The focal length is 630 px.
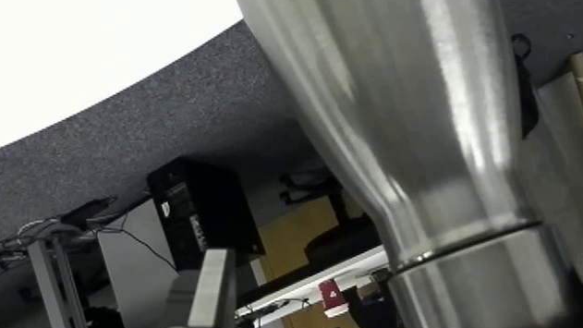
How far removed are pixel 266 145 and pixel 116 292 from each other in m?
0.978

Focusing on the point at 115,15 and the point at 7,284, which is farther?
the point at 7,284

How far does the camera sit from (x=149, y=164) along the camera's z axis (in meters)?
2.552

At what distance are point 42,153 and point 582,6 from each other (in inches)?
87.92

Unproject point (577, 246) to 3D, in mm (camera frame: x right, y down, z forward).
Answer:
(1366, 397, 3056)

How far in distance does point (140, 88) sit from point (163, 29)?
1.614 m

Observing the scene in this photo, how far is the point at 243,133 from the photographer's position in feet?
8.638

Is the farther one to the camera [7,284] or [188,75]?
[7,284]

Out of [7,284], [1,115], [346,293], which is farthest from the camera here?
[7,284]

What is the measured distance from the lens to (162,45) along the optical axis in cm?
44.4

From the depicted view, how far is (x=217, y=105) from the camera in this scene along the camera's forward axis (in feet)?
7.557

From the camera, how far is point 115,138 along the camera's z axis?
7.317 ft

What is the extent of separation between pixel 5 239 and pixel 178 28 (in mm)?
2596

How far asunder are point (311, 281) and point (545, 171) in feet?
5.094

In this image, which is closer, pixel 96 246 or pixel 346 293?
pixel 346 293

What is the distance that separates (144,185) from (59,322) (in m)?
0.731

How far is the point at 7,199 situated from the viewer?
2.351 m

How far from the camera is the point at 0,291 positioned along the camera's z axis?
333.9 centimetres

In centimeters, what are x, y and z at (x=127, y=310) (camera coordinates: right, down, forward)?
(-75.8, 68.1, 286.2)

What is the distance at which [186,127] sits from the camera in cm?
236.7

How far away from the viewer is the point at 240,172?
305.5cm

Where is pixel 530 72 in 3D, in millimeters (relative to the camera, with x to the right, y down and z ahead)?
(1209, -458, 3293)

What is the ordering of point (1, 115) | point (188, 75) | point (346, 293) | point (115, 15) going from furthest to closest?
1. point (346, 293)
2. point (188, 75)
3. point (1, 115)
4. point (115, 15)
